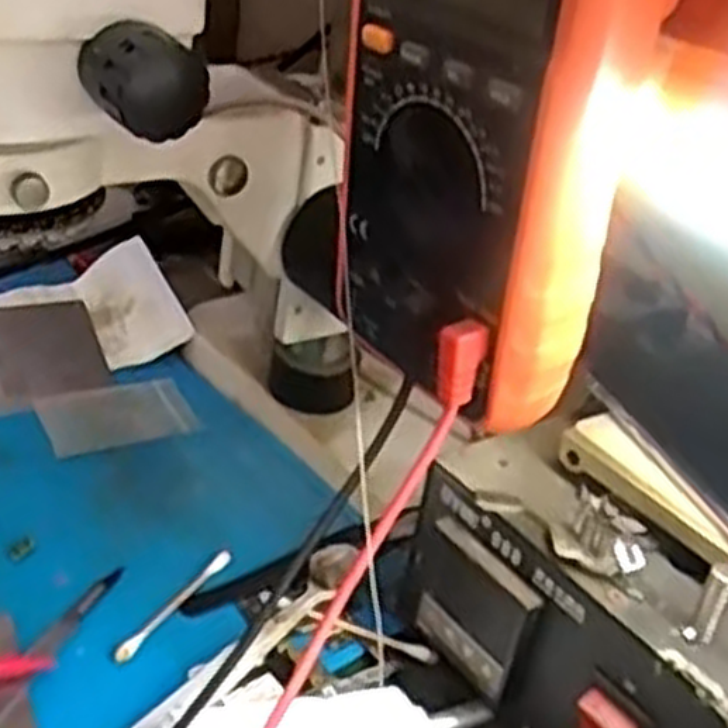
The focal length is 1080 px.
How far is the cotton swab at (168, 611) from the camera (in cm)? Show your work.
Opposite edges: (114, 662), (229, 551)
True span: about 6.4 cm
Span in pixels = sqrt((229 - 114)^2 + (662 - 551)^2) = 160 px
Depth = focal length * true span / span in pixels = 1080 * 6.4 / 160 = 43.2 cm
